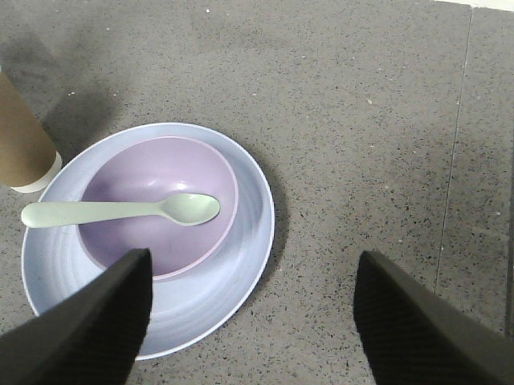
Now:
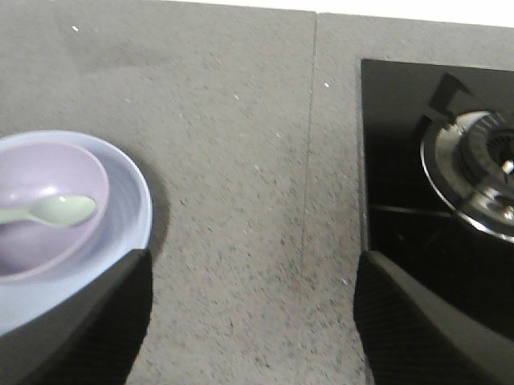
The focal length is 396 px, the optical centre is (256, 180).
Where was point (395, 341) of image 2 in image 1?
on the gripper
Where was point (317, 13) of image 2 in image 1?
[472, 7]
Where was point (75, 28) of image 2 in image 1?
[207, 10]
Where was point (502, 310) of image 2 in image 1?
out of view
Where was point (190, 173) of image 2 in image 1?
[313, 184]
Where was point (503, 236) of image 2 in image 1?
out of view
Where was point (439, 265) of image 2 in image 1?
out of view
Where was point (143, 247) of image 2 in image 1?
[264, 263]
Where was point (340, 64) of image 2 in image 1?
[497, 73]
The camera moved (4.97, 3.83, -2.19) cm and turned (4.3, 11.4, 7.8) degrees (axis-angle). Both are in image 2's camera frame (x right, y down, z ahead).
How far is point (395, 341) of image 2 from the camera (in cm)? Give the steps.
Same point in image 1: it moves with the camera, so can't triangulate
Estimated depth ≈ 8.7 cm
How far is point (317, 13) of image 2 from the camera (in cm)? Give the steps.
Same point in image 1: (472, 7)
Lens distortion: small
Without the rotation = (472, 7) rotated by (-4.3, -11.4, -7.8) degrees = (354, 33)
Disparity in x = 354 - 317 = 37 px
Pixels from centre = 354 - 256 = 98 px
Depth = (focal length × move right - pixels from centre × move ahead) / disparity = (396 × 4.97 - 98 × (-2.19)) / 37 = (1968.12 - (-214.62)) / 37 = 2182.74 / 37 = 59.0 cm
